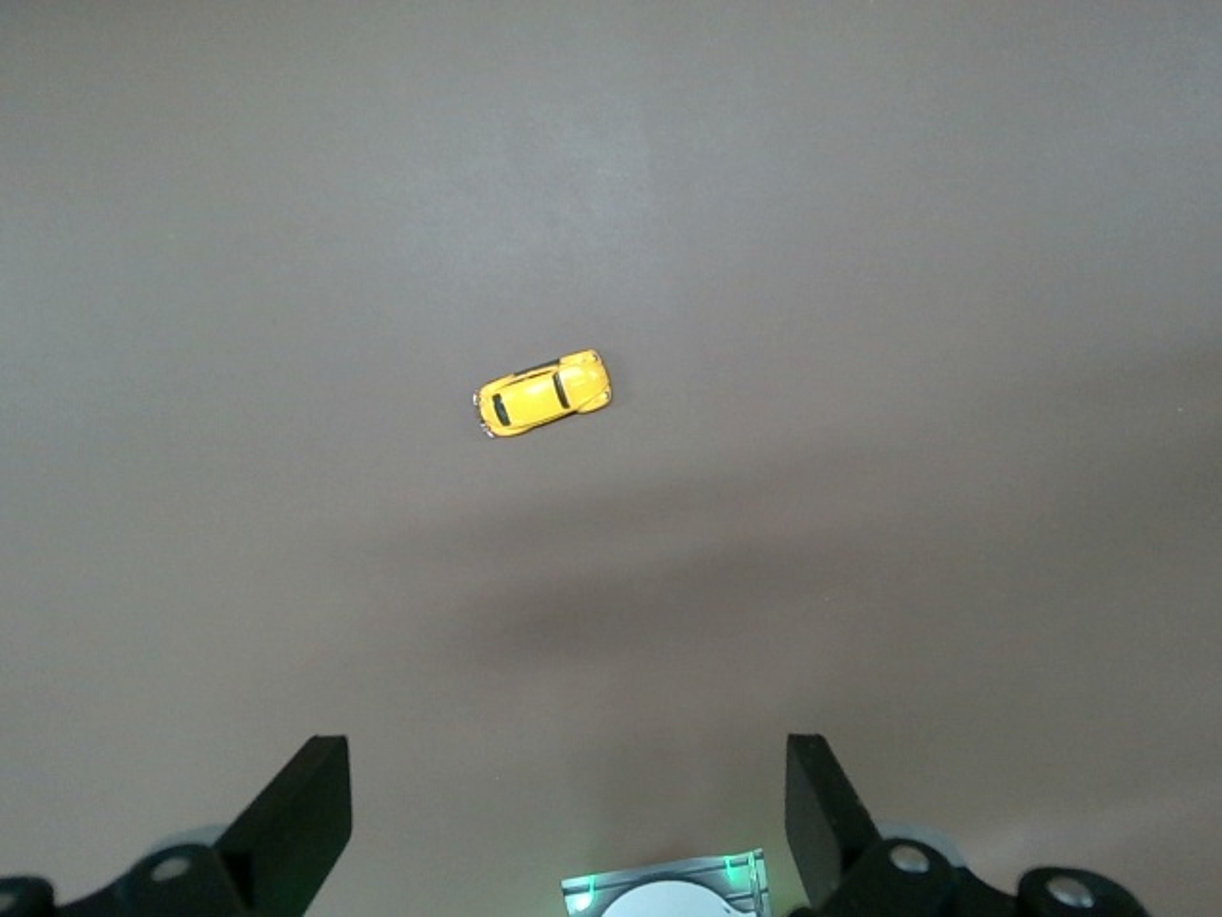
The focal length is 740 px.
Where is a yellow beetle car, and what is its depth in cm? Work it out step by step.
Location: (537, 396)
Edges: (480, 416), (606, 374)
Size in pixels = sqrt((606 - 480)^2 + (416 - 374)^2) = 133 px
Physical size ≈ 10.7 cm
Distance from the camera = focal length * physical size / size in pixels = 740 * 10.7 / 133 = 59.5 cm
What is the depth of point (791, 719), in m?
0.675
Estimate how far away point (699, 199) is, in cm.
58.2
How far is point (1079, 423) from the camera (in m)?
0.626
